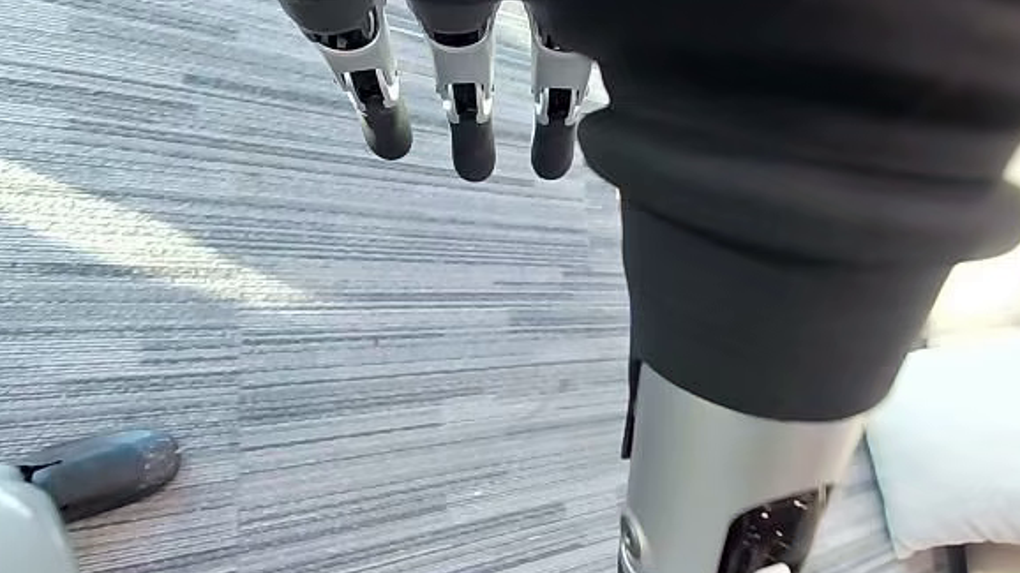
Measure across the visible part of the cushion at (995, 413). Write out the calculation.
Physical span ≈ 38.9 cm
Edge pixels: (994, 340), (999, 542)
Span in pixels = sqrt((999 - 994)^2 + (542 - 340)^2) = 202 px
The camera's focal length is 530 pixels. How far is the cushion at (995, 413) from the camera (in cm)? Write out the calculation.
Depth = focal length * physical span / span in pixels = 530 * 38.9 / 202 = 102.1 cm
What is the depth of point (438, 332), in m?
0.640
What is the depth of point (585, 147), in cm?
6.6
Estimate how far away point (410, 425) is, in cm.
60.5
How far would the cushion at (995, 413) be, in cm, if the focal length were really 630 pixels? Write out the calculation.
Depth = focal length * physical span / span in pixels = 630 * 38.9 / 202 = 121.3 cm
